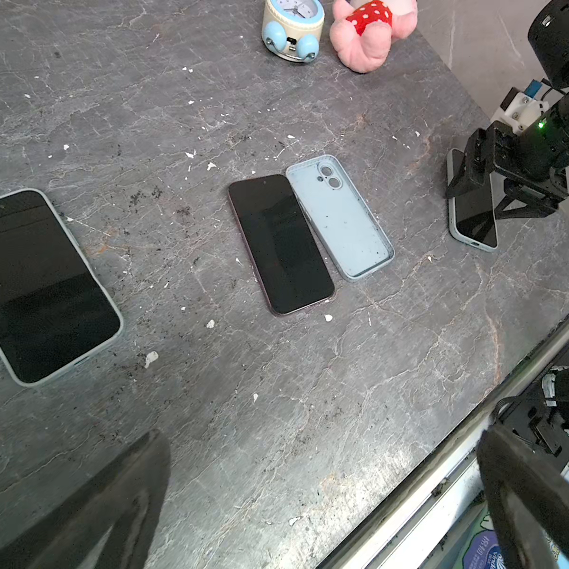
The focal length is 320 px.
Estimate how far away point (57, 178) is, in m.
0.30
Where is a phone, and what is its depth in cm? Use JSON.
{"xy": [50, 315], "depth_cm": 24.2}
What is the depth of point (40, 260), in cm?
25.4
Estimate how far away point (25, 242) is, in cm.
25.6
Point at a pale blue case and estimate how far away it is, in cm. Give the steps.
Pixel: (337, 212)
Opposite edges: (307, 160), (373, 271)
Apparent span = √((373 − 307)² + (271 − 160)²) = 129 px
Actual span ≈ 15.3 cm
Distance = focal length × actual span ÷ apparent span = 320 × 15.3 ÷ 129 = 38.0 cm
